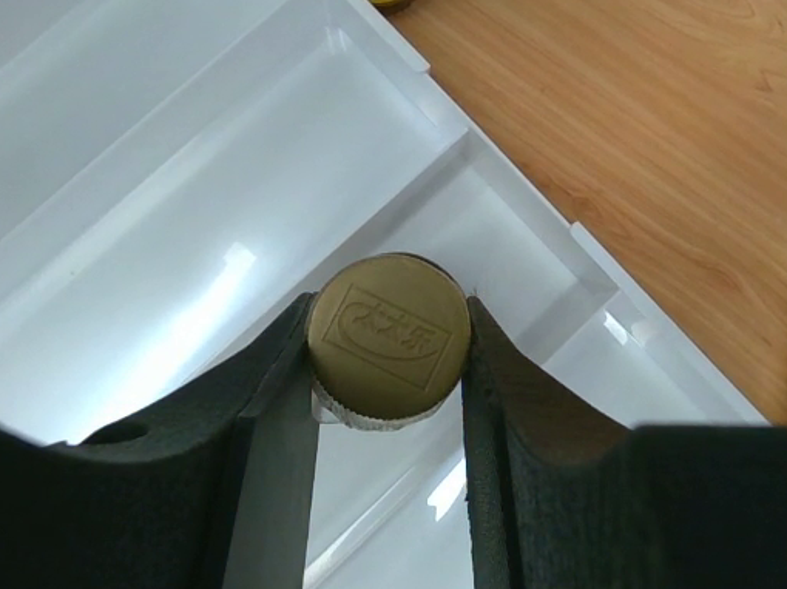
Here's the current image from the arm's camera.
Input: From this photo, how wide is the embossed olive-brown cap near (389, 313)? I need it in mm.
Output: 27 mm wide.
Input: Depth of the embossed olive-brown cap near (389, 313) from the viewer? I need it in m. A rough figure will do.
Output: It's 0.11 m away.
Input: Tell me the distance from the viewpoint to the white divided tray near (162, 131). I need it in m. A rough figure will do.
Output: Close to 0.26 m.
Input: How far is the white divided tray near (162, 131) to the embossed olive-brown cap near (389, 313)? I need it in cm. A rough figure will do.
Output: Looks like 18 cm.
